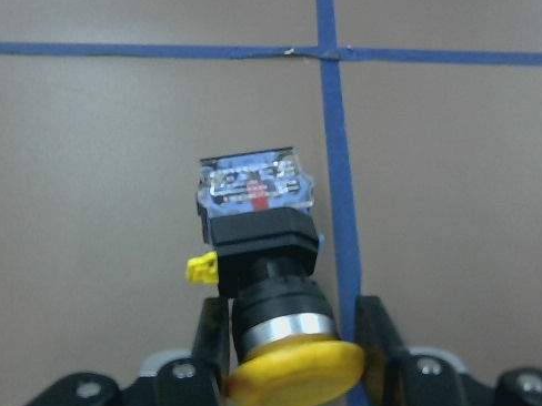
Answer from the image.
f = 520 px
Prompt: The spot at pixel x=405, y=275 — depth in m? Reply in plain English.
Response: 0.205m or so.

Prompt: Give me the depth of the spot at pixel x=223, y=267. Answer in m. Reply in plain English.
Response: It's about 0.147m away.

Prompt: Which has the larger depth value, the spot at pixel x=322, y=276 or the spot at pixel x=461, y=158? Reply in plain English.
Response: It's the spot at pixel x=461, y=158.

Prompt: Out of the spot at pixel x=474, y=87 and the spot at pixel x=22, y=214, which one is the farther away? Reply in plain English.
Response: It's the spot at pixel x=474, y=87.

